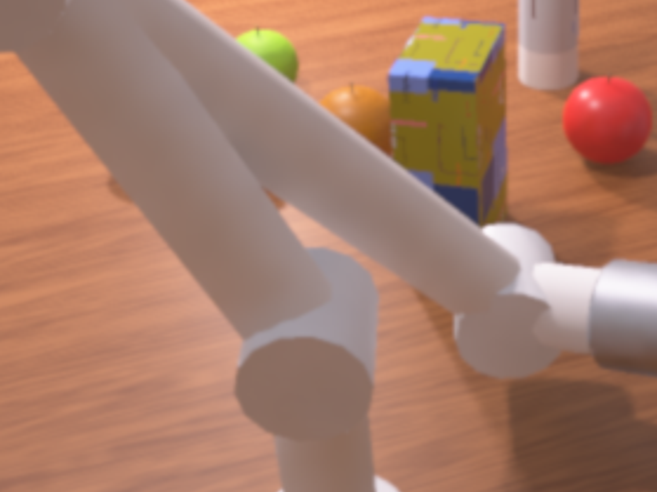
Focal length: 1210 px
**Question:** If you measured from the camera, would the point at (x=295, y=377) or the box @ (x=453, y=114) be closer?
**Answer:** The point at (x=295, y=377)

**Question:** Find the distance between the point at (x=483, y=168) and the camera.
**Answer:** 36.0 inches

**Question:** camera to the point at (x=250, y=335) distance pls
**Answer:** 23.9 inches

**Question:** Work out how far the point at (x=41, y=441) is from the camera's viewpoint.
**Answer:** 33.5 inches

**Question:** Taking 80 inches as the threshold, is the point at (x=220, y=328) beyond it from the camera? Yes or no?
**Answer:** No

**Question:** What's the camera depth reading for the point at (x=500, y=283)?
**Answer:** 29.0 inches

